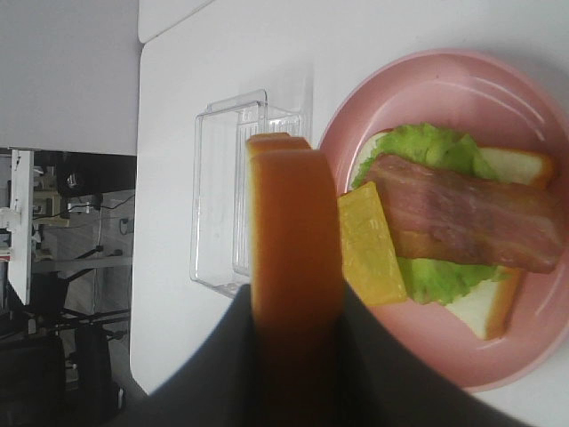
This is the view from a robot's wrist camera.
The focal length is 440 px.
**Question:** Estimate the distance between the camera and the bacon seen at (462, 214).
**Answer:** 25 cm

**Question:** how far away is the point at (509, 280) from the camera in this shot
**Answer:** 24 cm

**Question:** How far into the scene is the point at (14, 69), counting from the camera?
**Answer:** 69 cm

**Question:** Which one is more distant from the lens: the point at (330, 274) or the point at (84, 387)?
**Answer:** The point at (84, 387)

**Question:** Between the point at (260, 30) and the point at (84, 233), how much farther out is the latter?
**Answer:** 371 cm

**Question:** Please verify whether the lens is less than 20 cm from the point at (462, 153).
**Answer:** No

